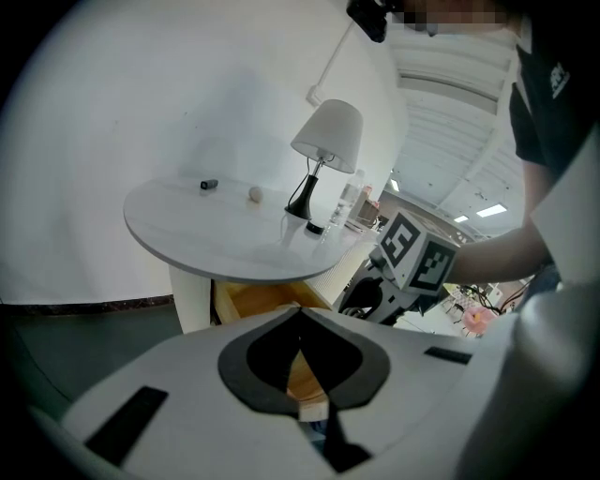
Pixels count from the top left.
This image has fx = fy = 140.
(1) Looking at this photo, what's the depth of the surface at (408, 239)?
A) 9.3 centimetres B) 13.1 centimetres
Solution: B) 13.1 centimetres
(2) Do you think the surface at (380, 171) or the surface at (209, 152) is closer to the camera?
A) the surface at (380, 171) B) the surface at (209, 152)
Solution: B) the surface at (209, 152)
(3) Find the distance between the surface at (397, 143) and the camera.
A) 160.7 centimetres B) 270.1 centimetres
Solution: A) 160.7 centimetres
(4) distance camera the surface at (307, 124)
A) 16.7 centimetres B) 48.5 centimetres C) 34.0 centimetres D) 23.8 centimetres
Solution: C) 34.0 centimetres
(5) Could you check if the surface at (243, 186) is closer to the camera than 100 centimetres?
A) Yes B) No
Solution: A) Yes
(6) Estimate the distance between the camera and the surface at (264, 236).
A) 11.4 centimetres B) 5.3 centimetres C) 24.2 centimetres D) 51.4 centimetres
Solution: C) 24.2 centimetres
